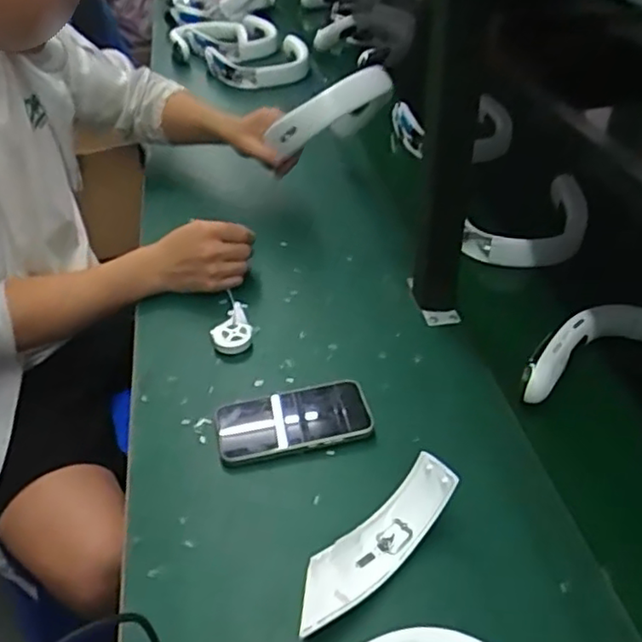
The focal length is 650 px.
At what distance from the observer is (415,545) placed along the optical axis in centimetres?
55.2

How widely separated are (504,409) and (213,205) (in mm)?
675

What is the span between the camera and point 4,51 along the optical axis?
0.83m

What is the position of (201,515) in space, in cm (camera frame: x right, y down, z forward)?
(-10.8, 17.6, 59.0)

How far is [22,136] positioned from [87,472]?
0.46 metres

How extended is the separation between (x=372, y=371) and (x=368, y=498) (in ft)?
0.55

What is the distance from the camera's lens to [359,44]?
5.574ft

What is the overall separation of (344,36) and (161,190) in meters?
0.81

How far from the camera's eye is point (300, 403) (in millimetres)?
688

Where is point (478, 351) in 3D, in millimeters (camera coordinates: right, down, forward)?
(182, 35, 749)

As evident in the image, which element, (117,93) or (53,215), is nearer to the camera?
(53,215)

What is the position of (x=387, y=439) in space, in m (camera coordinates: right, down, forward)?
(0.067, 0.118, 0.649)

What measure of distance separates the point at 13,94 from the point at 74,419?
49.8cm

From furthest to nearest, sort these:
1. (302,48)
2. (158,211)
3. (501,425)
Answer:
(302,48) → (158,211) → (501,425)

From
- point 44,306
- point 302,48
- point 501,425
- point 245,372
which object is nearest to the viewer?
point 501,425

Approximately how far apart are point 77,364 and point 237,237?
39.2cm

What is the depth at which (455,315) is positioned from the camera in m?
0.80

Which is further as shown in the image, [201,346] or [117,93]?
[117,93]

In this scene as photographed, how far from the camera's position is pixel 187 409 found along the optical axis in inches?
27.11

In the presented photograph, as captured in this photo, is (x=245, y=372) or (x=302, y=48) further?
(x=302, y=48)

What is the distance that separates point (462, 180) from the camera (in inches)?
46.18

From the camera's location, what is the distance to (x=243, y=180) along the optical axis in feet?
3.59

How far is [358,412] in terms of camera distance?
67.1cm
